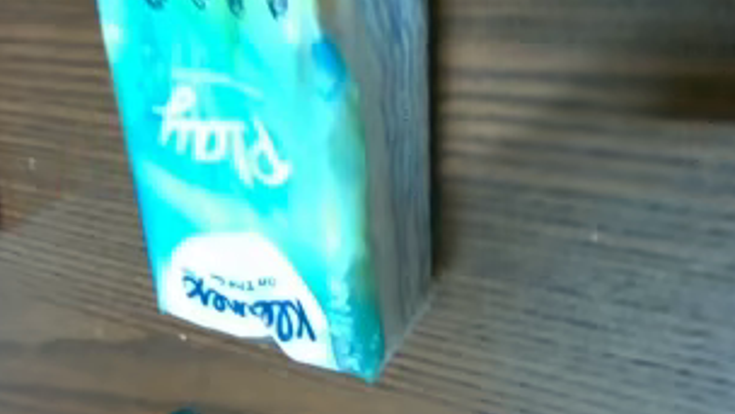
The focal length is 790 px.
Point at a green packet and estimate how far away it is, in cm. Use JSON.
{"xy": [264, 13], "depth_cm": 11.3}
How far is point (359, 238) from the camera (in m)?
0.123
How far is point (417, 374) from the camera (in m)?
0.163
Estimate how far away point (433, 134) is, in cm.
13.9
